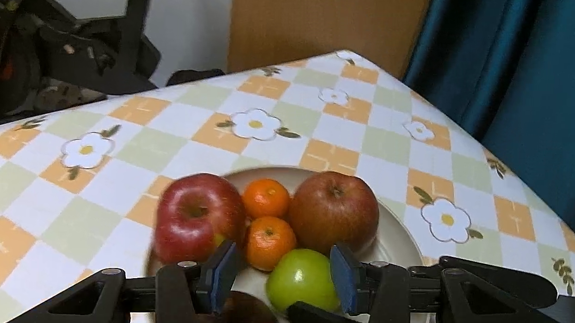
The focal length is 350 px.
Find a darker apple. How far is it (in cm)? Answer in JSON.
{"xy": [200, 210], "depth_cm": 20.0}
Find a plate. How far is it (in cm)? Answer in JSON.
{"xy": [392, 245], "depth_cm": 25.5}
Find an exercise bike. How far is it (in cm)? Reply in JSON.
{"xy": [25, 47], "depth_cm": 77.1}
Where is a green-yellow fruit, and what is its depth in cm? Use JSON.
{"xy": [300, 277], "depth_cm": 18.8}
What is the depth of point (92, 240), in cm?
23.5
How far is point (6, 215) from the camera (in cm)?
22.9
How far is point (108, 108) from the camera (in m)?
0.357
